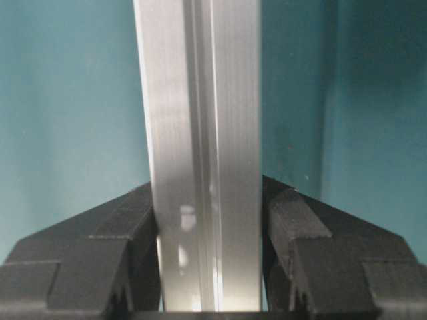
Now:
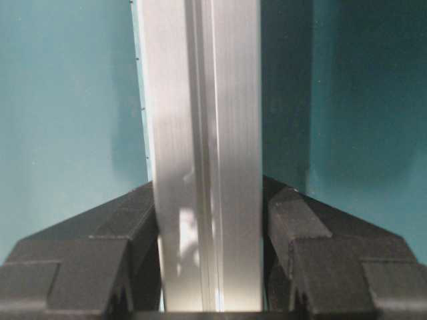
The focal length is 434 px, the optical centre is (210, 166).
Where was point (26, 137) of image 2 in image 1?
[50, 108]
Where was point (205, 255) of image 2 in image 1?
moved
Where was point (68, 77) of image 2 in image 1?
[84, 58]
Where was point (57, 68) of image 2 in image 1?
[74, 50]
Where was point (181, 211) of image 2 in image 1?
moved
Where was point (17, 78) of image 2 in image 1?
[41, 59]
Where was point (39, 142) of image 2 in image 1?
[61, 113]
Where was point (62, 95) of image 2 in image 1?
[79, 73]
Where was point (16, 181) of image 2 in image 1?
[43, 145]
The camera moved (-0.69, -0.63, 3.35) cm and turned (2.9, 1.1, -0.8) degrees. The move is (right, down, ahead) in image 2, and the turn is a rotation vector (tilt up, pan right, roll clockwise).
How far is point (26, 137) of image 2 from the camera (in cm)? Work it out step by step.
In image 1: (50, 108)
Lens distortion: small
With the camera's turn undone = (50, 108) rotated by (-2.9, -1.1, 0.8) degrees = (42, 128)
Disparity in x = 42 − 26 = 16 px
Pixels from centre = 42 − 210 = -168 px
Depth = (focal length × move right − pixels from centre × move ahead) / disparity = (434 × (-0.69) − (-168) × 3.35) / 16 = (-299.46 − (-562.8)) / 16 = 263.34 / 16 = 16.5 cm
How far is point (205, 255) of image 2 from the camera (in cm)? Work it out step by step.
In image 1: it moved, so can't triangulate
Depth ≈ 11.7 cm
